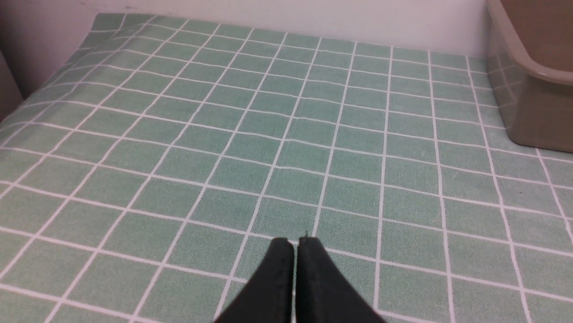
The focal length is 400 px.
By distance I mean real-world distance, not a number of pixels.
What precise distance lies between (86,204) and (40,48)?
0.463 m

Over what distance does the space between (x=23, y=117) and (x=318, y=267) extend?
1.240 feet

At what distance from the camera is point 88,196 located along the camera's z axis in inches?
11.91

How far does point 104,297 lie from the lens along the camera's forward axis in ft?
0.794

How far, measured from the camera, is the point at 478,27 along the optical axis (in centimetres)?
49.3

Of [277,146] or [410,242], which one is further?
[277,146]

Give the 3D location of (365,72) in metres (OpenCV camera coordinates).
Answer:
(0.089, -0.108, 0.469)

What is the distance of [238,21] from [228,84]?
157 millimetres

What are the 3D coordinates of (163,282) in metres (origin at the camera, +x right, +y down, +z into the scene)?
(-0.078, 0.072, 0.251)

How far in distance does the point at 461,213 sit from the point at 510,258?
0.045 metres

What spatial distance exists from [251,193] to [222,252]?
0.193ft

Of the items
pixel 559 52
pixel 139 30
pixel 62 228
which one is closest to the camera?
pixel 62 228

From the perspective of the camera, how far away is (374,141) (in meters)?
0.371

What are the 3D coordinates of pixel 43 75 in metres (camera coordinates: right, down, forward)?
(-0.403, -0.149, 0.667)

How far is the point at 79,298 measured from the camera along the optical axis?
240 mm

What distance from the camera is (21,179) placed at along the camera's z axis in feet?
1.022

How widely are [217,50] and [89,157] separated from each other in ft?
0.721

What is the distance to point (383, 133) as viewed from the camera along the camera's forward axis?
0.380 m

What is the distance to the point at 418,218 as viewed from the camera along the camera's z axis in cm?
30.2

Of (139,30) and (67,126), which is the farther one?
(139,30)

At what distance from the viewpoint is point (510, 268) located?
272 millimetres

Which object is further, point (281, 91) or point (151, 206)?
point (281, 91)

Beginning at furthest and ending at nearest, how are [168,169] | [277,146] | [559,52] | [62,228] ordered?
[559,52], [277,146], [168,169], [62,228]
